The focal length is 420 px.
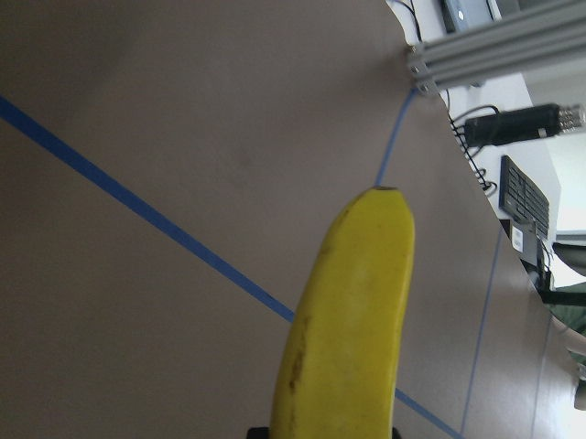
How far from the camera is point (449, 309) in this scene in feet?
2.15

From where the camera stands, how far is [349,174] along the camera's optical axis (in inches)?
18.64

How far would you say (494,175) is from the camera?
1.11 metres

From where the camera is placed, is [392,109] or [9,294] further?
[392,109]

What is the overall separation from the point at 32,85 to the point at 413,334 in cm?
50.9

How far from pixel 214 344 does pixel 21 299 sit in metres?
0.14

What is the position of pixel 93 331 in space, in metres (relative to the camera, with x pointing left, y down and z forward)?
(0.128, 0.071, 0.272)

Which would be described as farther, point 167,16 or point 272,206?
point 272,206

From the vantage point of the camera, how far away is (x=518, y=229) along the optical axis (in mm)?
1050

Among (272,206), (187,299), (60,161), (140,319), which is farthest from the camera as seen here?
(272,206)

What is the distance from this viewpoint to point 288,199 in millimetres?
403

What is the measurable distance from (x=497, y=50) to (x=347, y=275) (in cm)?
47.2

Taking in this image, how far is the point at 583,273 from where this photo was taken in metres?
1.15

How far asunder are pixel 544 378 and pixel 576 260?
300 mm

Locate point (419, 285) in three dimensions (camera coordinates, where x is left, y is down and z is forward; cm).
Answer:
(-17.5, 8.9, 58.8)

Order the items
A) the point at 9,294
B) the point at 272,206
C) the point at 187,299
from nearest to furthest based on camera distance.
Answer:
the point at 9,294 < the point at 187,299 < the point at 272,206

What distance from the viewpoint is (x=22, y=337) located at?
9.58 inches

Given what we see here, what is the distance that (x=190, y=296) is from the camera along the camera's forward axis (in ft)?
1.06

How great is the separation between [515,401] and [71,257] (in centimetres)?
92.3

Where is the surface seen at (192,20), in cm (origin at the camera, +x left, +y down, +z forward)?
(7.8, -15.6, 32.9)

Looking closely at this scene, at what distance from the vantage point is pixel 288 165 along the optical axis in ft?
1.32

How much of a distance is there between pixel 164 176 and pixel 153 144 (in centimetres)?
2.4

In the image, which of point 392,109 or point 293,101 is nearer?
point 293,101
